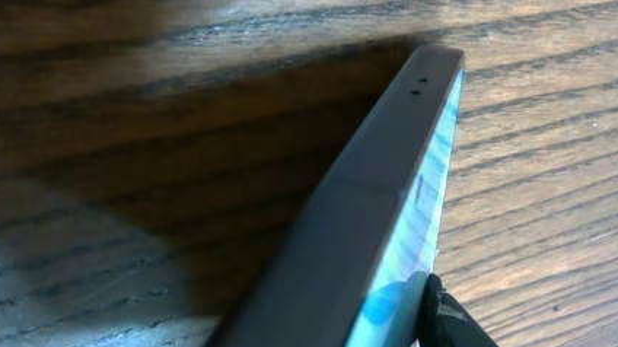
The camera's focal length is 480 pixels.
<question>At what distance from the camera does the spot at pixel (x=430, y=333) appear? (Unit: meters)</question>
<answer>It's about 0.079 metres away.</answer>
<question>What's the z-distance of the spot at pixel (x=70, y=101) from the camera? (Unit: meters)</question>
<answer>0.064 metres.</answer>
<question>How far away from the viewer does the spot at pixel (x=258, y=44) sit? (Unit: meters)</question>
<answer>0.069 metres, roughly.</answer>
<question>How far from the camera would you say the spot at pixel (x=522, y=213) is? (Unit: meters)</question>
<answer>Roughly 0.115 metres from the viewpoint.</answer>
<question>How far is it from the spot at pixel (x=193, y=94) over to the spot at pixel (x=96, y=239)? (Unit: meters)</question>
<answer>Somewhere around 0.027 metres.</answer>
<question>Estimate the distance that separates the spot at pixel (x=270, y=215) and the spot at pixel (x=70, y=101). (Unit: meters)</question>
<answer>Straight line: 0.036 metres.</answer>
